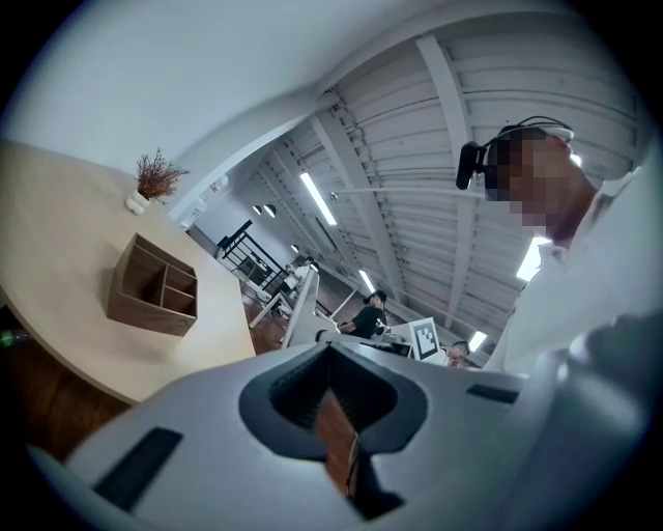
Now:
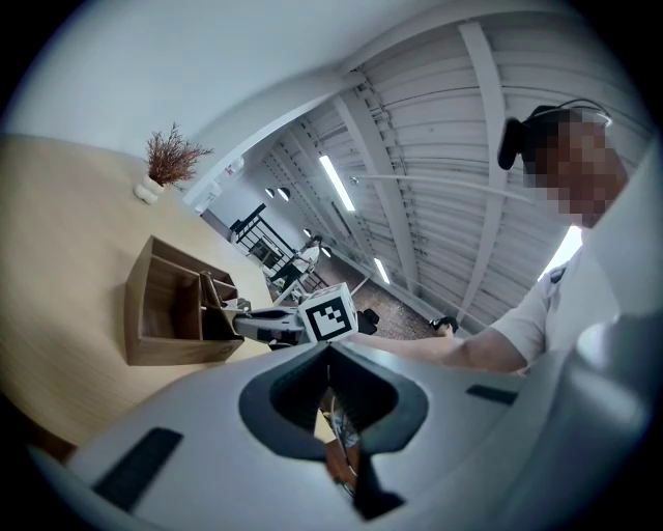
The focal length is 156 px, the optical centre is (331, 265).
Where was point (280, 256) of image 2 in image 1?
[267, 272]
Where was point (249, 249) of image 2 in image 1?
[236, 265]
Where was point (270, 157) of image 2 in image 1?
[257, 175]
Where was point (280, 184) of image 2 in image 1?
[266, 201]
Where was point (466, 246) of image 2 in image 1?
[445, 251]
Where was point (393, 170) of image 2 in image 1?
[369, 184]
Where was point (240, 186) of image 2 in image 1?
[228, 203]
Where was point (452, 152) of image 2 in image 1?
[421, 162]
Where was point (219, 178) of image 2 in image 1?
[204, 195]
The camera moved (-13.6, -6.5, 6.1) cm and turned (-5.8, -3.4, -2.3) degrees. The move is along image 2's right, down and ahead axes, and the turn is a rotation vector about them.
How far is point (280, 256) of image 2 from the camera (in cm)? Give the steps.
In image 1: (267, 272)
Lens distortion: small
With the camera's turn undone = (267, 272) rotated by (5.8, 3.4, 2.3) degrees = (278, 254)
Parallax in x = 278 - 280 = -2 px, too small to triangulate
Estimated depth ≈ 322.3 cm
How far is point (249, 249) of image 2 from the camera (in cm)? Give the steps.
In image 1: (236, 265)
Lens distortion: too large to triangulate
Estimated depth ≈ 318.4 cm
